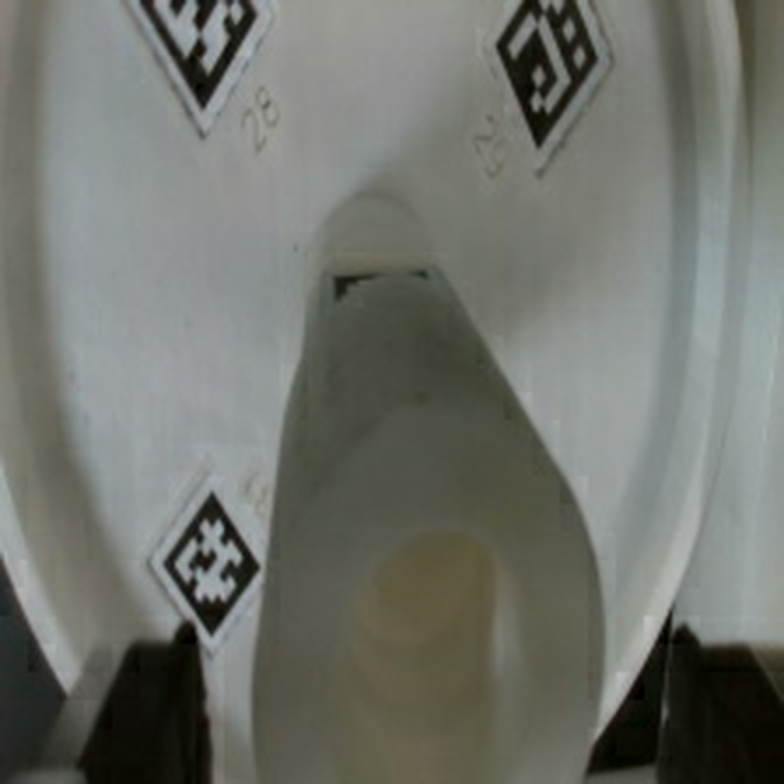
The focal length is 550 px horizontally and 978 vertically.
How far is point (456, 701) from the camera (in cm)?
8.2
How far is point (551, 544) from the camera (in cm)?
6.6
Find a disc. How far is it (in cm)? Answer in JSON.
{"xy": [124, 316], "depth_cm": 15.1}
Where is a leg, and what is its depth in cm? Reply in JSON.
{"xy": [439, 526], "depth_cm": 6.4}
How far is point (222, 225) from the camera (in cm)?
14.9
